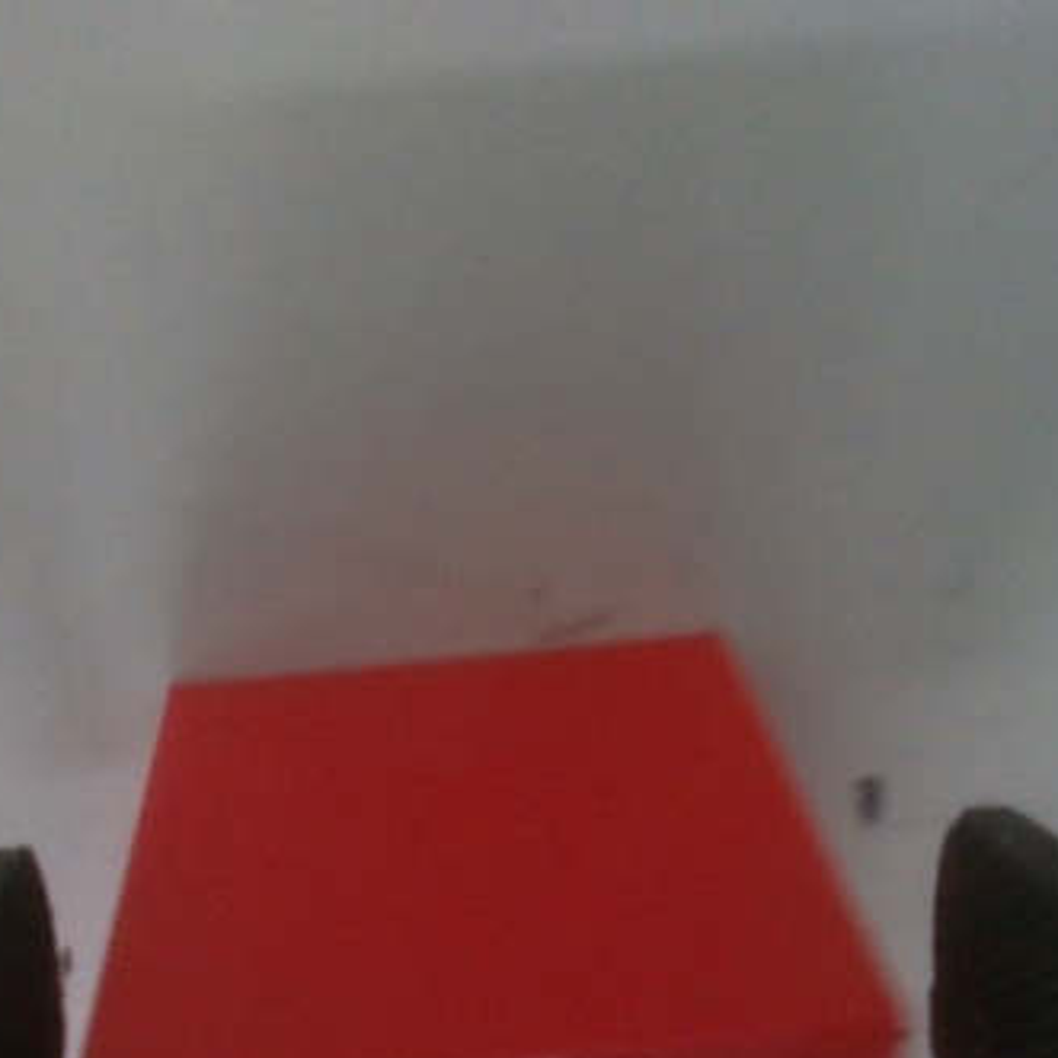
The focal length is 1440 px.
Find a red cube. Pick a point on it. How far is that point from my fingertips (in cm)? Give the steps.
Where the fingertips would meet: pixel (525, 930), depth ≈ 11.9 cm
Red cube: pixel (481, 880), depth ≈ 10.6 cm
Ahead = object depth − fingertip depth = 10.6 − 11.9 = -1.3 cm
Right of the fingertips ≈ -0.4 cm
Down from the fingertips ≈ -0.7 cm
Distance = √(ahead² + right² + down²) = √((-1.3)² + (-0.4)² + (-0.7)²) = 1.5 cm
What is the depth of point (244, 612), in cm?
12.2
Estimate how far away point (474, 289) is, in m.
0.11
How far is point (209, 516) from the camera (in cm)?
11.9
